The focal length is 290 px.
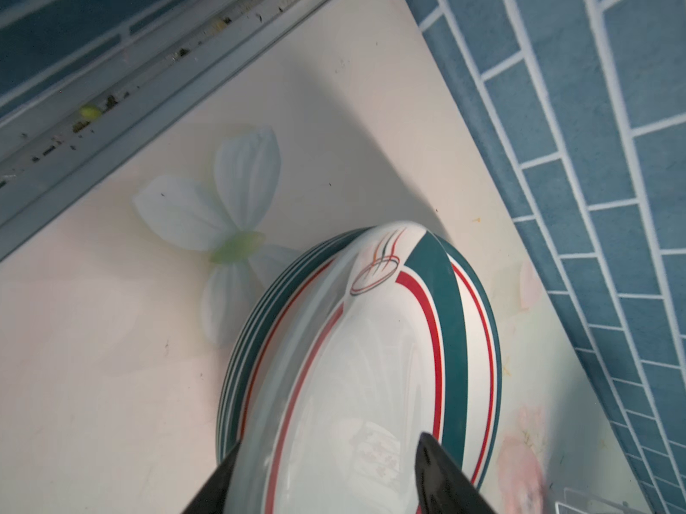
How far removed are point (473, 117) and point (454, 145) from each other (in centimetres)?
5.8

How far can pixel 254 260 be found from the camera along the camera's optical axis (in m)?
0.165

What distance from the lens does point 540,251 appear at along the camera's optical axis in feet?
1.193

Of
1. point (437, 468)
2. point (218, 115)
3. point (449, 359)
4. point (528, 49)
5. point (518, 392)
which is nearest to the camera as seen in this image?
point (437, 468)

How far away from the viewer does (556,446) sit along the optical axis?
0.361m

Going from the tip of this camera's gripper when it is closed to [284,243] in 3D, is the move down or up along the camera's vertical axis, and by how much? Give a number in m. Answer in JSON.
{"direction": "up", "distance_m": 0.065}

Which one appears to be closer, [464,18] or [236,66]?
[236,66]

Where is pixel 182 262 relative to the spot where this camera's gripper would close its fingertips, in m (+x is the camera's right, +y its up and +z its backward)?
(-0.078, 0.055, -0.055)

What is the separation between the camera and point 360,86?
0.215 m

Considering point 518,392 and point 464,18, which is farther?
point 518,392

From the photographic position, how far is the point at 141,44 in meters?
0.186

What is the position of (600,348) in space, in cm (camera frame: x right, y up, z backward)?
(36.7, -12.3, -41.3)

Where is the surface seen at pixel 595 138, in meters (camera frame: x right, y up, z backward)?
(0.211, 0.092, -0.257)

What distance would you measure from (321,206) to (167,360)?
0.120 m

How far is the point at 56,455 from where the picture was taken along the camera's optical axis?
0.113 m

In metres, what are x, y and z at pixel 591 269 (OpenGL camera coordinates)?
(0.285, -0.015, -0.340)

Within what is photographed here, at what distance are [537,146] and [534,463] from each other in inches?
12.96

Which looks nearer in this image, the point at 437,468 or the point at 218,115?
the point at 437,468

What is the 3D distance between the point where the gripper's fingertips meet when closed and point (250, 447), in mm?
26

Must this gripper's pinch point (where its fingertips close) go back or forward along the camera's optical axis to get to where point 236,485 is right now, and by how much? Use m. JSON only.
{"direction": "back", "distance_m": 0.023}

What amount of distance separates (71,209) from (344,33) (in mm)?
191

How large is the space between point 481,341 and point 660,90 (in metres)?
0.204

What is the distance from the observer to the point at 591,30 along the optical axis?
0.218m

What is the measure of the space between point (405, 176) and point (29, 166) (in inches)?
9.13

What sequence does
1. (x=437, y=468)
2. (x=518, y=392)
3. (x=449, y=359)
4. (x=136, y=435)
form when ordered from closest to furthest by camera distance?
1. (x=437, y=468)
2. (x=136, y=435)
3. (x=449, y=359)
4. (x=518, y=392)

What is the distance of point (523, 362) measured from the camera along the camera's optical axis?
0.321 meters

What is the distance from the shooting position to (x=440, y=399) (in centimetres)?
19.4
